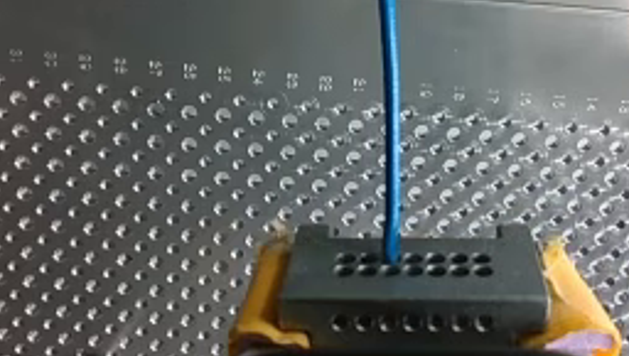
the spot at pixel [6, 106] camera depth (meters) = 0.463
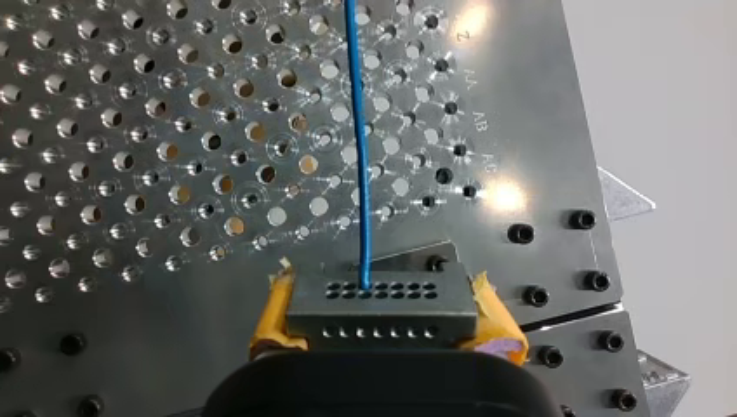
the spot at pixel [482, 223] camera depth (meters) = 0.247
